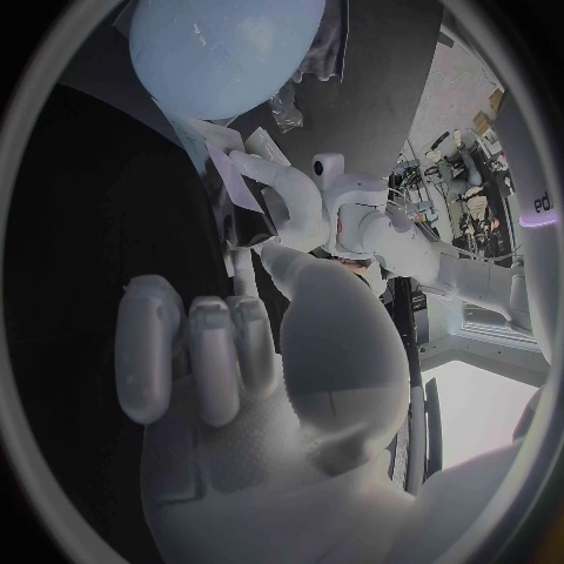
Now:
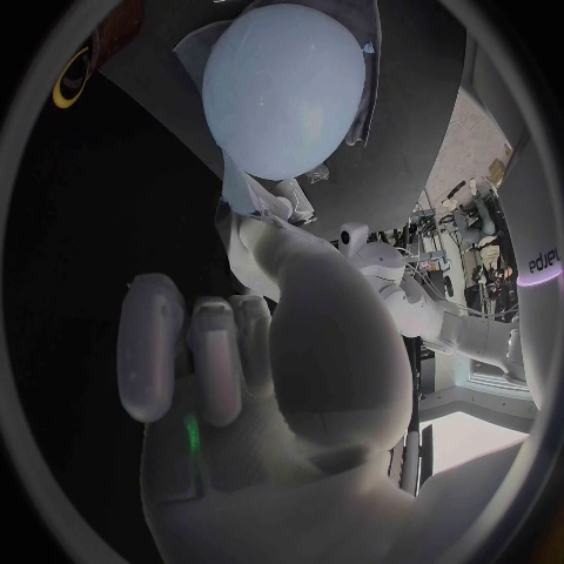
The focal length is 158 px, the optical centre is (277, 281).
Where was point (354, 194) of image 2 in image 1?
[333, 140]
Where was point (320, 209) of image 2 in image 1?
[296, 160]
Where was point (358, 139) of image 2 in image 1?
[333, 74]
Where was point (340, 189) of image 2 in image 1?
[317, 136]
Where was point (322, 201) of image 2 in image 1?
[298, 152]
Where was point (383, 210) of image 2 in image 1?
[367, 157]
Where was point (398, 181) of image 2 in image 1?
[381, 122]
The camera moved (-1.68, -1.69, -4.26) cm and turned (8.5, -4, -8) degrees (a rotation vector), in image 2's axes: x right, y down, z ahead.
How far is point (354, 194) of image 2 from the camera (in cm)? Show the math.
Match in image 1: (333, 140)
Lens distortion: too large to triangulate
Depth ~ 42.8 cm
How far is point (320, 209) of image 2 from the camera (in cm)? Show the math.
Match in image 1: (296, 160)
Lens distortion: too large to triangulate
Depth ~ 50.0 cm
